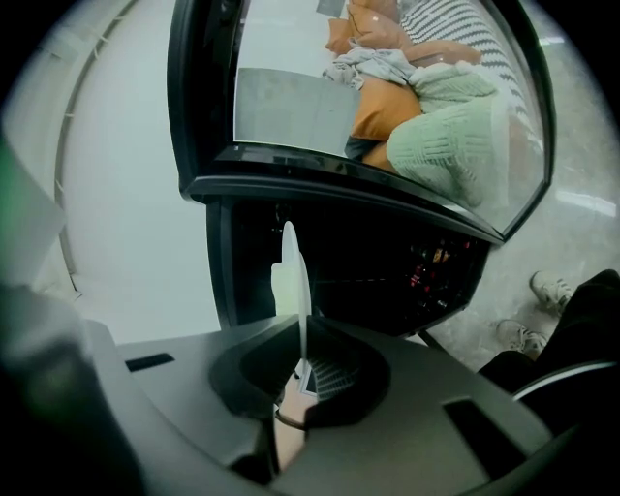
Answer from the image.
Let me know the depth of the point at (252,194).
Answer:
about 120 mm
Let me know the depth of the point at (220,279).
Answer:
about 199 mm
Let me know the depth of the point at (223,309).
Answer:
about 213 mm
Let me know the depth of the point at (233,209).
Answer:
about 181 mm
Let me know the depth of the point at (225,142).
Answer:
about 102 mm
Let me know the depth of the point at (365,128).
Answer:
about 432 mm
